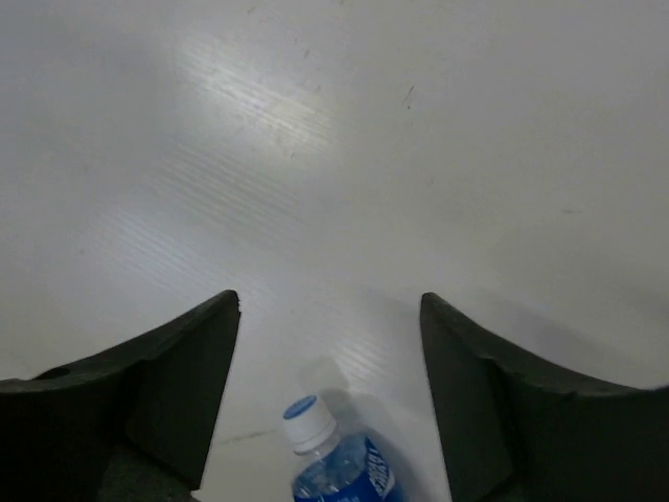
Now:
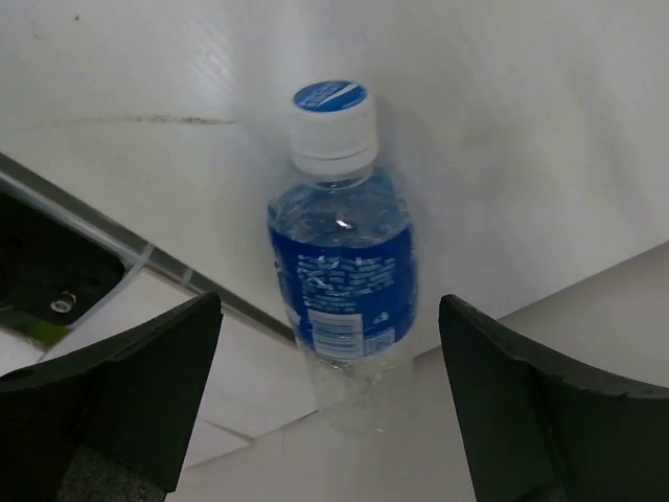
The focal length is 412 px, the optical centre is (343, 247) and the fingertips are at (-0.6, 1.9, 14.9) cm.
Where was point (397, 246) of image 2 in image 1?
[359, 487]
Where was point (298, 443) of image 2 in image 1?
out of view
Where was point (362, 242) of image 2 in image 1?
[332, 489]
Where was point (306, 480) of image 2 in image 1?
out of view
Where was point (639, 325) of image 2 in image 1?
out of view
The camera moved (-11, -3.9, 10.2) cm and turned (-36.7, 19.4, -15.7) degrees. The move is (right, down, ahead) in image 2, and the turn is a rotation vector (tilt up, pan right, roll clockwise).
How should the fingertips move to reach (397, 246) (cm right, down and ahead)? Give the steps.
Same point in image 1: (359, 487)
Lens distortion: small
Without the rotation = (359, 487) rotated by (36.7, -19.4, 15.7) degrees = (193, 182)
Disparity in x = 193 - 397 = -204 px
Pixels from centre = 193 - 343 = -150 px
Depth = (focal length * move right - pixels from centre * move ahead) / disparity = (412 * (-11) - (-150) * 10.2) / (-204) = (-4532 - (-1530)) / (-204) = -3002 / (-204) = 14.7 cm
Right of the camera = (x - centre x) * depth / focal length = (397 - 343) * 14.7 / 412 = 1.9 cm
Down from the camera = (y - centre y) * depth / focal length = (246 - 247) * 14.7 / 412 = 0.0 cm
Offset = (right, down, depth) - fingertips = (1.9, 0.0, 14.7) - (-0.6, 1.9, 14.9) = (2.5, -1.9, -0.2) cm
Between the fingers? maybe
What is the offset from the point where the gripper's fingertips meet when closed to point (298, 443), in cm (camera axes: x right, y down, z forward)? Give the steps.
Same point in image 1: out of view, so can't triangulate
Estimated depth: about 35.6 cm
Right of the camera: about -4.0 cm
Down from the camera: about 17.1 cm
Offset = (right, down, depth) - fingertips = (-4.0, 17.1, 35.6) - (-0.6, 1.9, 14.9) = (-3.4, 15.2, 20.7) cm
Between the fingers? no
